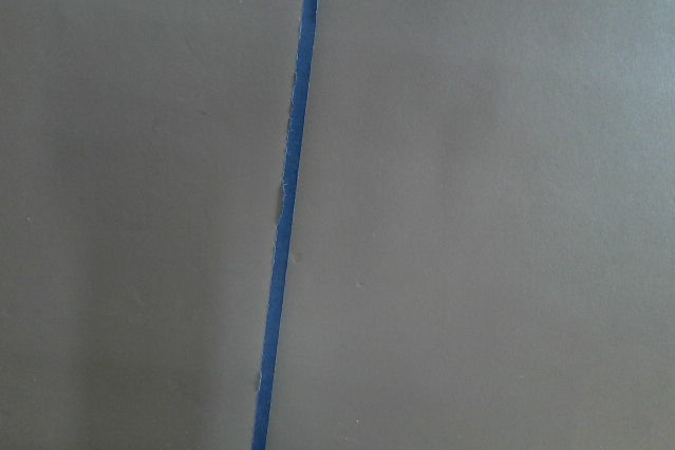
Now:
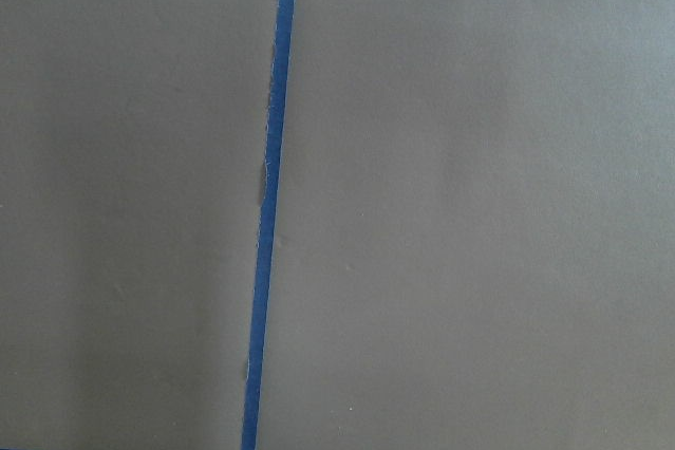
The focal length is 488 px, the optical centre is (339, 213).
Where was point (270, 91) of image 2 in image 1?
[290, 116]
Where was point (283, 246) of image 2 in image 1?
[297, 263]
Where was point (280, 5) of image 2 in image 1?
[301, 37]
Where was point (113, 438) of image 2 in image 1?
[126, 446]
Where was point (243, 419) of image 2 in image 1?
[253, 430]
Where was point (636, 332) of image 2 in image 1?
[630, 351]
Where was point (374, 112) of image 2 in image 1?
[387, 138]
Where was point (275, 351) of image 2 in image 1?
[286, 363]
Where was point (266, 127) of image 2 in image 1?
[285, 149]
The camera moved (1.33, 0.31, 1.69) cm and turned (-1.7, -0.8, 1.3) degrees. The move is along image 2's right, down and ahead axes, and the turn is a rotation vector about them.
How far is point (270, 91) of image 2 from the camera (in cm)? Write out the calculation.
Match in image 1: (290, 116)
Lens distortion: small
Without the rotation = (290, 116) rotated by (1.7, 0.8, -1.3) degrees = (294, 102)
Shift in x = 294 - 270 = 24 px
Pixels from centre = 294 - 339 = -45 px
Depth = (focal length * move right - pixels from centre * move ahead) / shift = (488 * 1.33 - (-45) * 1.69) / 24 = (649.04 - (-76.05)) / 24 = 725.09 / 24 = 30.2 cm
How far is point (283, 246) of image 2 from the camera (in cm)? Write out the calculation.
Match in image 1: (297, 263)
Lens distortion: small
Without the rotation = (297, 263) rotated by (1.7, 0.8, -1.3) degrees = (305, 249)
Shift in x = 305 - 283 = 22 px
Pixels from centre = 305 - 339 = -34 px
Depth = (focal length * move right - pixels from centre * move ahead) / shift = (488 * 1.33 - (-34) * 1.69) / 22 = (649.04 - (-57.46)) / 22 = 706.5 / 22 = 32.1 cm
